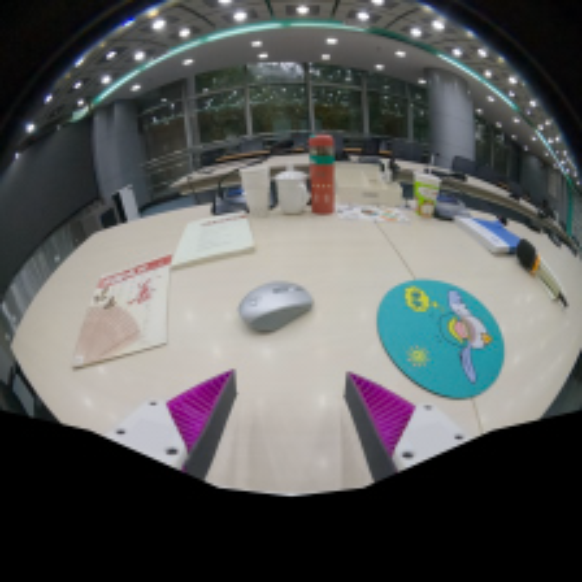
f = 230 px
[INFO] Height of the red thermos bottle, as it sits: 8 inches.
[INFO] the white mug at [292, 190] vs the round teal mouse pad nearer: The round teal mouse pad.
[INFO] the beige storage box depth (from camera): 26 inches.
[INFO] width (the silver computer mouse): 2 inches.
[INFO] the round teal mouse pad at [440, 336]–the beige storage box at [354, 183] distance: 23 inches.
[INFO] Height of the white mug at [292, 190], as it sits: 4 inches.
